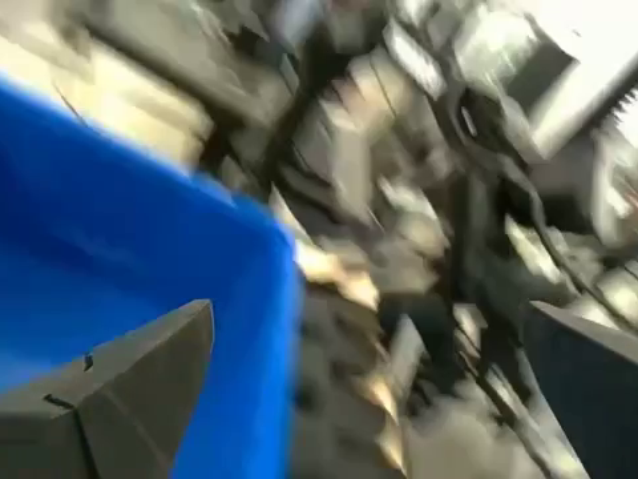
The surface at (342,402) or the surface at (4,162), which one's closer?
(a) the surface at (342,402)
(b) the surface at (4,162)
b
does the surface at (366,317) sit closer to the lens than the surface at (573,172) does
(a) No
(b) Yes
a
how far is it the surface at (366,317) to the surface at (618,381)
(a) 311.6 cm
(b) 660.2 cm
(c) 69.4 cm
(d) 147.1 cm
c
Tell me the distance from the viewpoint to the surface at (157,333).
(a) 4.5 cm
(b) 28.7 cm
(c) 8.3 cm
(d) 15.4 cm
c
For this image, determine the depth of the surface at (318,69).
(a) 100.0 cm
(b) 30.6 cm
(c) 55.3 cm
(d) 16.9 cm
c
The surface at (157,333) to the surface at (342,402), how far?
(a) 105.8 cm
(b) 29.1 cm
(c) 55.5 cm
c
What's the depth to the surface at (618,381)?
(a) 3.4 cm
(b) 15.4 cm
(c) 7.3 cm
c
